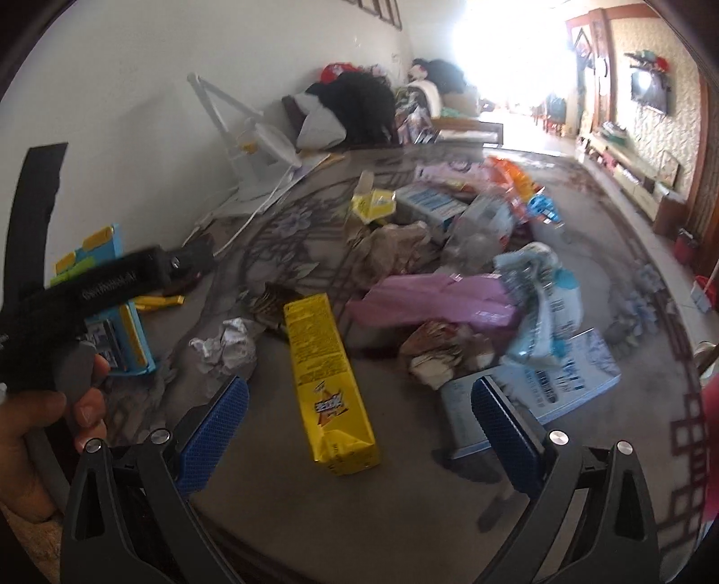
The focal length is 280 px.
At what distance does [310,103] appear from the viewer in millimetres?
705

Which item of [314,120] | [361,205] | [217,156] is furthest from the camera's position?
[314,120]

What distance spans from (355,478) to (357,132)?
35.90 inches

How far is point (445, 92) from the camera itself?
2371mm

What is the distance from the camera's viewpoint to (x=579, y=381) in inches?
5.75

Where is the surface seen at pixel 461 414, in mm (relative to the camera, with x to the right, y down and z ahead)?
(64, 70, 156)

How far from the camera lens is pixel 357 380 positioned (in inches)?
9.06

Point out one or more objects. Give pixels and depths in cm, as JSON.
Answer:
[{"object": "pale blue carton", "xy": [545, 382], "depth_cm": 15.4}, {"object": "yellow carton", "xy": [327, 378], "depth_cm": 16.7}, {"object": "pink bag", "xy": [433, 303], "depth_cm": 19.4}, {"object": "brown crumpled scrap", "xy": [443, 351], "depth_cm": 18.2}]

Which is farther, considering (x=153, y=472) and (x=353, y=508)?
(x=353, y=508)

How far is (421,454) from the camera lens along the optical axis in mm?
176

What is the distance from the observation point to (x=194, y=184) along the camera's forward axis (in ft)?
1.665

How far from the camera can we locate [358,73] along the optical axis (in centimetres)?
71.8

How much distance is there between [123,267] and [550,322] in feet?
0.759

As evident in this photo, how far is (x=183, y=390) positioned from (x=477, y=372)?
11.45 inches

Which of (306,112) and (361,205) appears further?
(306,112)

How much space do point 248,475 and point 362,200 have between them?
327mm

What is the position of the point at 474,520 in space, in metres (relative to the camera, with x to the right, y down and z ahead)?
(0.077, 0.147, 0.132)

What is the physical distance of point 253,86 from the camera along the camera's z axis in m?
0.582
